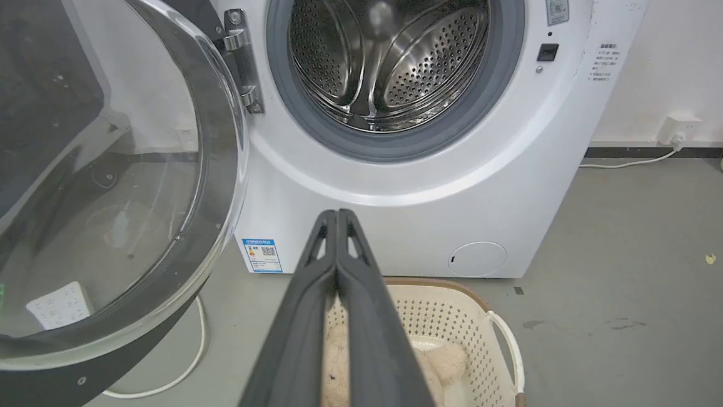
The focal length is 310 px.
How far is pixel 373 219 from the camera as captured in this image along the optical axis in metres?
0.572

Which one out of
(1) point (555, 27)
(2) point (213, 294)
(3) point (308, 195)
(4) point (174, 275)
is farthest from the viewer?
(2) point (213, 294)

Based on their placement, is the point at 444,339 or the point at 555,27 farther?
the point at 444,339

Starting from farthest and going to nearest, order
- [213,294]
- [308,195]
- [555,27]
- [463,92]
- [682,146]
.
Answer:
[682,146]
[213,294]
[308,195]
[463,92]
[555,27]

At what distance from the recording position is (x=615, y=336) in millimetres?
602

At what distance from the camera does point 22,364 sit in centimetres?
16.8

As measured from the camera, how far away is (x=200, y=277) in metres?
0.285

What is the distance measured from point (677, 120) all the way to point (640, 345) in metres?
0.808

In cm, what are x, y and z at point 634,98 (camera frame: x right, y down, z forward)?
(84.8, -32.7, 95.6)

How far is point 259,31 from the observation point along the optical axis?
1.301ft

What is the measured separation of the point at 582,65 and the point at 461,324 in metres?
0.418

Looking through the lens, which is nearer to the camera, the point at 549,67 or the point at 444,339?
the point at 549,67

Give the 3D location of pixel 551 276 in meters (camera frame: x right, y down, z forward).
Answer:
(0.432, 0.166, 0.715)

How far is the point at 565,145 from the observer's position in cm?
46.8

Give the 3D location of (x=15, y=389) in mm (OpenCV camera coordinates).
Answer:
(-296, 160, 228)

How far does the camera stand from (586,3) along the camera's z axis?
35.8 centimetres

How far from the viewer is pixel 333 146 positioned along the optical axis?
50.3 cm

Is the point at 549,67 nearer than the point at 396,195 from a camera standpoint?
Yes

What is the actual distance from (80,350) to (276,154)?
366 mm

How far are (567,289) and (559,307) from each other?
0.199ft

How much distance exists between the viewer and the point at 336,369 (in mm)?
442

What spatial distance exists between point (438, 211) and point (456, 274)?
191mm

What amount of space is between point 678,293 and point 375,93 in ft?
2.577
